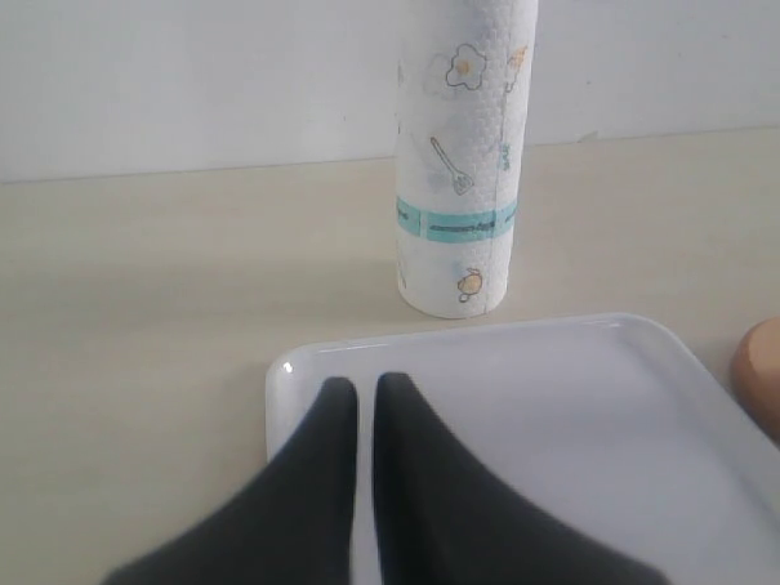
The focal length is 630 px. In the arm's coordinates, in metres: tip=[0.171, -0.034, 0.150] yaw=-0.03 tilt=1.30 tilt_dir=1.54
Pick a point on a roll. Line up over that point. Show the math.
Roll: at (460, 155)
Going straight down, the gripper lands: below the picture
Gap right in the picture ~ 0.055 m
Gap up in the picture ~ 0.273 m
Picture right, in the arm's axes = (cos(yaw), sin(yaw)) = (cos(-0.03), sin(-0.03)) = (1.000, -0.030)
Picture up, in the arm's axes = (-sin(yaw), cos(yaw)) = (0.030, 1.000)
Move = gap right * picture right + gap up * picture up = 0.055 * (1.000, -0.030) + 0.273 * (0.030, 1.000) = (0.063, 0.271) m
Target = tip + move = (0.171, -0.034) + (0.063, 0.271) = (0.234, 0.237) m
Length of the move = sqrt(0.063**2 + 0.271**2) = 0.278 m
Lined up to begin with (within 0.02 m)? 0.278 >= 0.02, so no
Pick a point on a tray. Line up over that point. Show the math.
Tray: at (574, 427)
Going straight down, the gripper lands: below the picture
Gap right in the picture ~ 0.115 m
Gap up in the picture ~ 0.164 m
Picture right, in the arm's axes = (cos(yaw), sin(yaw)) = (cos(-0.03), sin(-0.03)) = (1.000, -0.030)
Picture up, in the arm's axes = (-sin(yaw), cos(yaw)) = (0.030, 1.000)
Move = gap right * picture right + gap up * picture up = 0.115 * (1.000, -0.030) + 0.164 * (0.030, 1.000) = (0.120, 0.161) m
Target = tip + move = (0.171, -0.034) + (0.120, 0.161) = (0.291, 0.127) m
Length of the move = sqrt(0.120**2 + 0.161**2) = 0.201 m
Lined up to begin with (within 0.02 m)? 0.201 >= 0.02, so no
